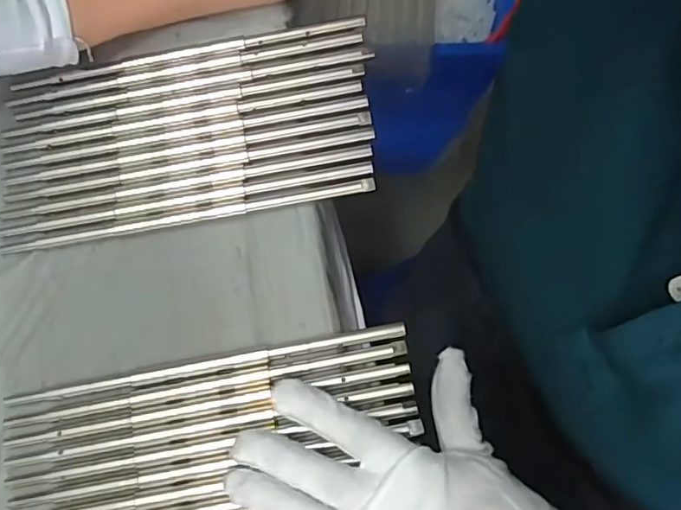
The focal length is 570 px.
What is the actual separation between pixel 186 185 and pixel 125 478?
0.519 feet

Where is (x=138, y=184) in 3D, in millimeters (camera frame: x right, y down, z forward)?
(-115, -40, 320)

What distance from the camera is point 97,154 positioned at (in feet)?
1.06

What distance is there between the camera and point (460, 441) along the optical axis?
289mm

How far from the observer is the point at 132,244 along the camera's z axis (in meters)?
0.32

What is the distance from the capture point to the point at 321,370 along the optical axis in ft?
0.98

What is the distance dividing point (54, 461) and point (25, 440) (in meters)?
0.02

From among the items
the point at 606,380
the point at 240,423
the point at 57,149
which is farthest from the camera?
the point at 57,149

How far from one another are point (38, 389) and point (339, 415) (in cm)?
16.2

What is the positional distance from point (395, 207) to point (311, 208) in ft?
2.51

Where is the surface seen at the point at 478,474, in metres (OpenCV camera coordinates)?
(0.062, 0.100, 0.267)

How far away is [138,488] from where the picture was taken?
28.5cm

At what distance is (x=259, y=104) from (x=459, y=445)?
0.702ft

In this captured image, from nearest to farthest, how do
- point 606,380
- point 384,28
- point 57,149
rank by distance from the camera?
point 606,380 < point 57,149 < point 384,28

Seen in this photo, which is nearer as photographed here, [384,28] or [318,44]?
[318,44]

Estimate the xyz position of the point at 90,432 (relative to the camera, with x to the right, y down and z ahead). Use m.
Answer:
(-0.130, 0.092, 0.290)

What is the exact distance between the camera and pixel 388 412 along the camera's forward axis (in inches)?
11.62

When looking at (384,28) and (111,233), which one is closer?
(111,233)

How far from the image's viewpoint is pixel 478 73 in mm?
785

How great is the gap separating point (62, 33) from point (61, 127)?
0.06 m

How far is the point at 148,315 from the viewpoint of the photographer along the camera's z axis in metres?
0.31

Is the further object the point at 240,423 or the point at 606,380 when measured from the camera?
the point at 240,423

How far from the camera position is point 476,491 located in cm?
26.0
